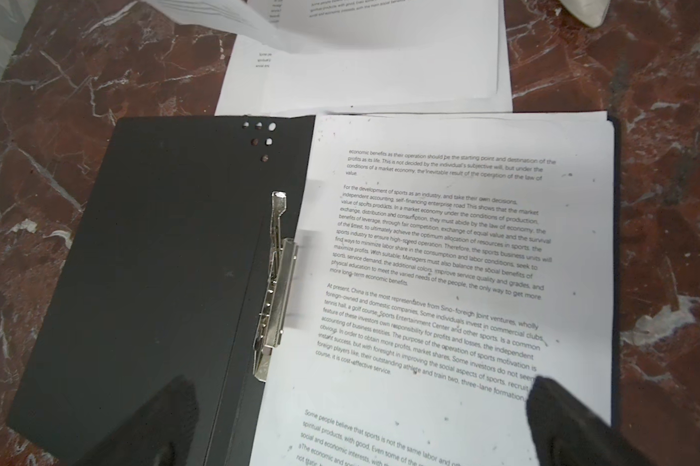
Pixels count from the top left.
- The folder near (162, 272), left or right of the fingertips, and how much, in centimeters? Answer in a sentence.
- For the fingers to line up with the folder near (162, 272), the hand should shift 17.7 cm left.
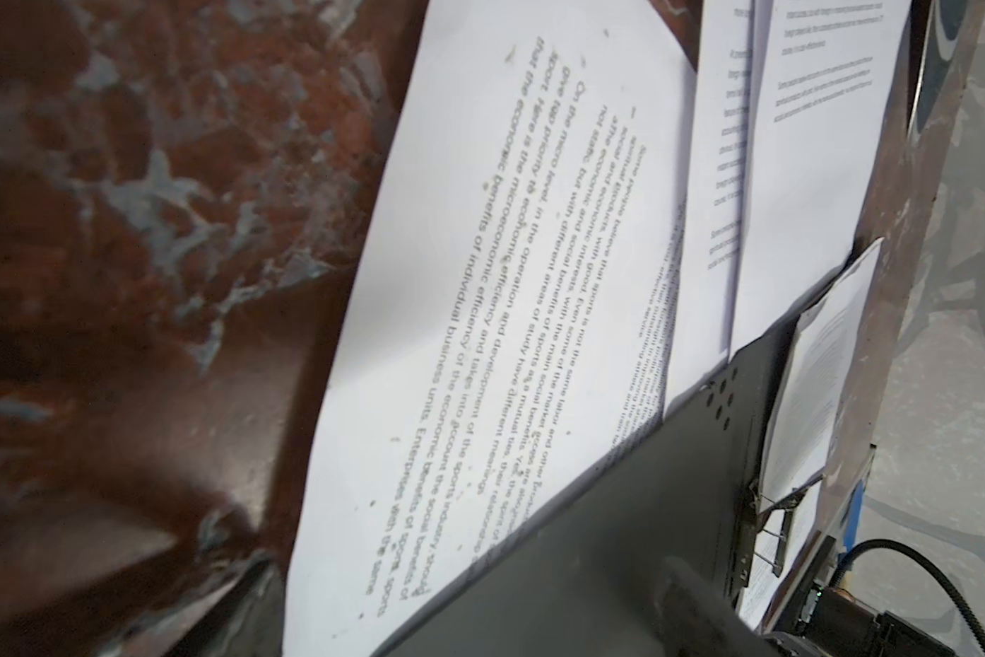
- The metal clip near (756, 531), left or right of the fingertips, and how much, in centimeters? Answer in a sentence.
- For the fingers to line up with the metal clip near (756, 531), the hand should shift 19.1 cm right.
